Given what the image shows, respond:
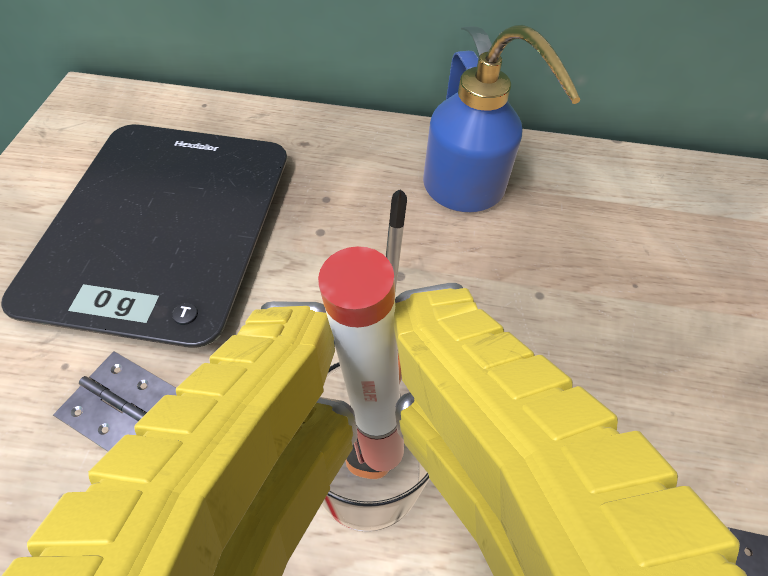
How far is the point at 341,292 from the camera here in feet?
0.391

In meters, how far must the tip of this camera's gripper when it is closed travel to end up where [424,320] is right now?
0.031

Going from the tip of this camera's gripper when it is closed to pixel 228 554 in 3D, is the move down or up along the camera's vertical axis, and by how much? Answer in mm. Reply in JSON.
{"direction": "down", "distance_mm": 30}

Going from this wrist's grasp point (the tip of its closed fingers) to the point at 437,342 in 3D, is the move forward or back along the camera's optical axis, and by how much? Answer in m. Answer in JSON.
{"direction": "back", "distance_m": 0.032}

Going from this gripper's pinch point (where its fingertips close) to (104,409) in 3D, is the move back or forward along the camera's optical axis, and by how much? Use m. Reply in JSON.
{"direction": "forward", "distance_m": 0.227}

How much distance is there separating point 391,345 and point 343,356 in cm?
1.3

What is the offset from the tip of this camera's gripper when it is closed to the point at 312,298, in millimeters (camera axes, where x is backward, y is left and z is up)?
(-286, 53, 14)

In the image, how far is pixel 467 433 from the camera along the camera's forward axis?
9.1cm

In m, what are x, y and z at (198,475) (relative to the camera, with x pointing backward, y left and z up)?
(-0.086, 0.030, -0.030)

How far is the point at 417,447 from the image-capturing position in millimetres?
139

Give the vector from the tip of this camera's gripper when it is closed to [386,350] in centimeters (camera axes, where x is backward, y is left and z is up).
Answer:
(0.7, -0.5, 0.7)

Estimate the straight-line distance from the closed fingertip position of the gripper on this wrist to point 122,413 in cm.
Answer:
29.3

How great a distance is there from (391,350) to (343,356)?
1.3cm

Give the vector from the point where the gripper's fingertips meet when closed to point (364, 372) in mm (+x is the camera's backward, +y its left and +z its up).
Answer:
(1, 1, 0)

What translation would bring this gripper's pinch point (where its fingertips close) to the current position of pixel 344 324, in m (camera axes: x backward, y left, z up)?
(0.022, 0.005, 0.014)

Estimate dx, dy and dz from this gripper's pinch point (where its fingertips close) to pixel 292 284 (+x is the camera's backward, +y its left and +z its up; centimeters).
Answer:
(-29.3, 7.0, 2.6)

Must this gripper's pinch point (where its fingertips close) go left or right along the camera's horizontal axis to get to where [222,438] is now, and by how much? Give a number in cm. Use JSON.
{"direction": "left", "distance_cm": 2.4}

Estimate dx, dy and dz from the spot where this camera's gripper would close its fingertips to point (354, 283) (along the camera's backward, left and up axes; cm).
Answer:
(2.5, 0.3, 2.4)

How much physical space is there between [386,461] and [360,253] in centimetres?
11.8

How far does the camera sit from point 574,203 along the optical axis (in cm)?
49.9
